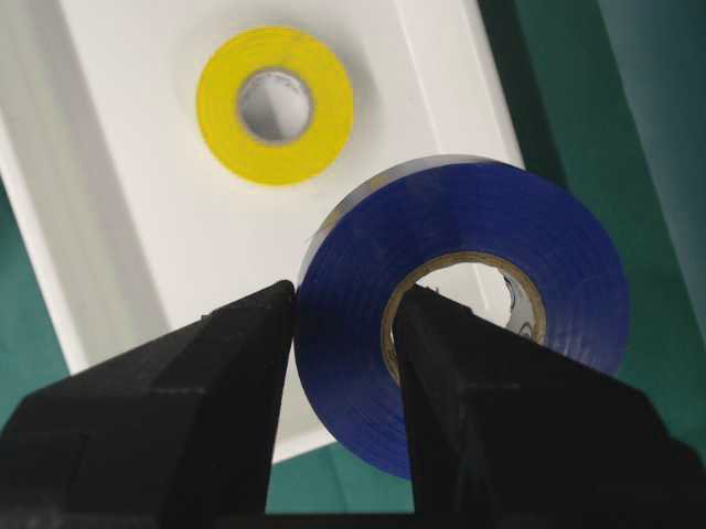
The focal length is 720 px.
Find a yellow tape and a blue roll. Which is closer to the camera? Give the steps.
Yellow tape: pixel (263, 49), depth ~ 33.5 cm
Blue roll: pixel (442, 209), depth ~ 14.2 cm
Depths: 14.2 < 33.5
Closer to the camera: blue roll
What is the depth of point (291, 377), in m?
0.365
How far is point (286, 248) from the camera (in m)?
0.361
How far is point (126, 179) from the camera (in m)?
0.348
